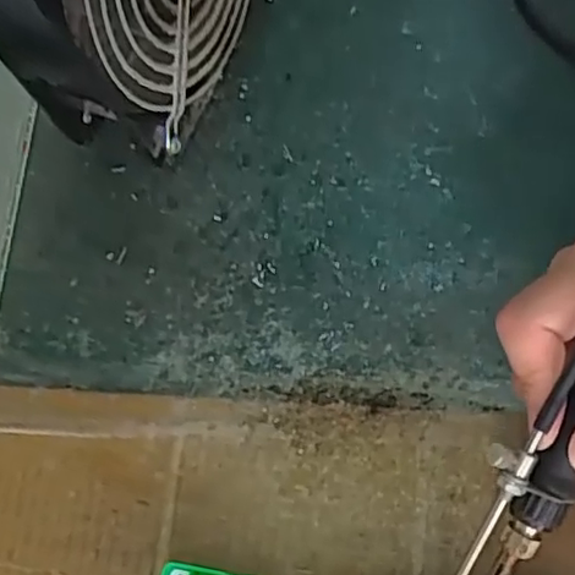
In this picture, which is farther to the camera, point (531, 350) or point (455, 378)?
point (455, 378)

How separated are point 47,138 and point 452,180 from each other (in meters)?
0.194

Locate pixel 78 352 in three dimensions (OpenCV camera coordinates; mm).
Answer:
(-94, 31, 354)

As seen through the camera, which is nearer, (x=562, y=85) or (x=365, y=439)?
(x=365, y=439)

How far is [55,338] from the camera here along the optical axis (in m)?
0.358

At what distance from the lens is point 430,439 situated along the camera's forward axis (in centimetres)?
31.1

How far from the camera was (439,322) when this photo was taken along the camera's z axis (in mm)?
335

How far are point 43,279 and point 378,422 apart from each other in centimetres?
17.0

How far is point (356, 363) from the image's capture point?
0.334 meters

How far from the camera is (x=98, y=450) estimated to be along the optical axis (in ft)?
1.085

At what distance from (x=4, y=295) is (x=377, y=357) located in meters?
0.176

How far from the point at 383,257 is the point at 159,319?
107 mm

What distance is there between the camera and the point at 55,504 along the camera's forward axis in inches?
12.78

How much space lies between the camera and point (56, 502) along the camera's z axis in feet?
1.065

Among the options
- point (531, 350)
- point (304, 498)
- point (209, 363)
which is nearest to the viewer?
point (531, 350)

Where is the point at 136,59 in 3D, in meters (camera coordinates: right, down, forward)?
(-0.059, -0.089, 0.323)

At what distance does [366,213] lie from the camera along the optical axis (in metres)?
0.359

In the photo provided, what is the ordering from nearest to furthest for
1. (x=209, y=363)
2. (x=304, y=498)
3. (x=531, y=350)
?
(x=531, y=350) < (x=304, y=498) < (x=209, y=363)

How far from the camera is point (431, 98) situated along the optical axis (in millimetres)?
371

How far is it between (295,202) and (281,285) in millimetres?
42

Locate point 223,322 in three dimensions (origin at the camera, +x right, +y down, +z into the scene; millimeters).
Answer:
(-29, 17, 351)

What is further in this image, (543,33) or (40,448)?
(543,33)

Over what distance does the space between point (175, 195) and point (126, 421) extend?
0.361ft
